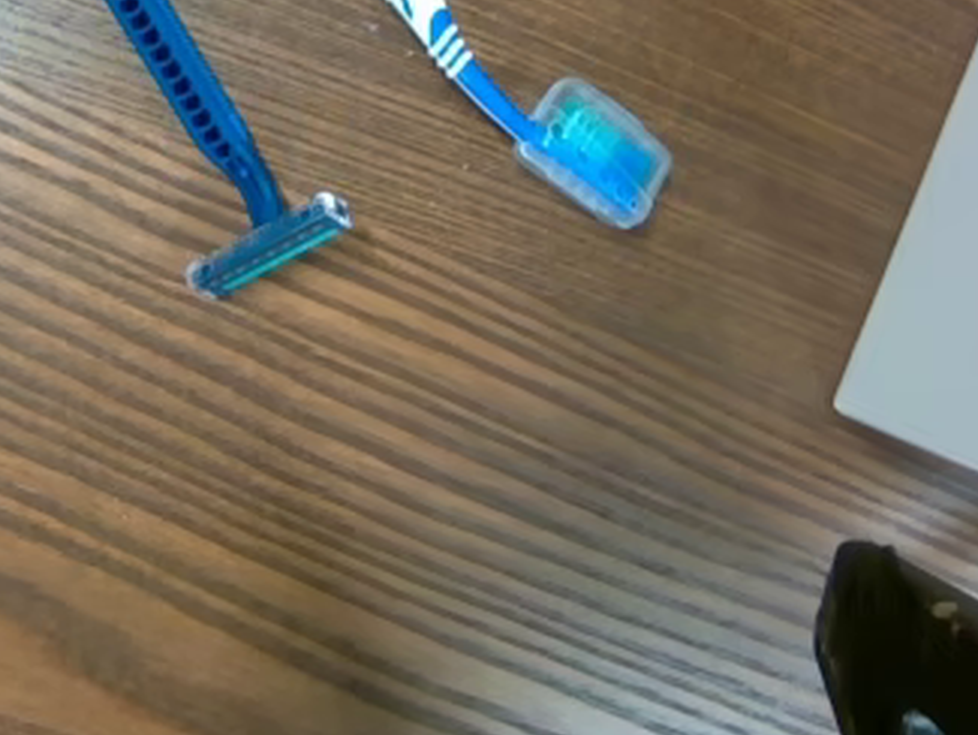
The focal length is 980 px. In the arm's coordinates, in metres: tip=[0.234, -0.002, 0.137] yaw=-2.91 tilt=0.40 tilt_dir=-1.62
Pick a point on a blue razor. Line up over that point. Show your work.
Blue razor: pixel (290, 230)
Spot straight below the gripper: (284, 334)
Gap right in the picture ≈ 0.000 m
Gap up in the picture ≈ 0.028 m
Picture right, in the arm's axes = (cos(yaw), sin(yaw)) = (cos(-2.91), sin(-2.91)) = (-0.973, -0.230)
Picture up, in the arm's axes = (-sin(yaw), cos(yaw)) = (0.230, -0.973)
Move = gap right × picture right + gap up × picture up = 0.000 × (-0.973, -0.230) + 0.028 × (0.230, -0.973) = (0.006, -0.027) m
Target = tip + move = (0.234, -0.002) + (0.006, -0.027) = (0.240, -0.029) m
Length of the move = √(0.006² + (-0.027)²) = 0.028 m
Already lined up (within 0.02 m)? 0.028 ≥ 0.02, so no
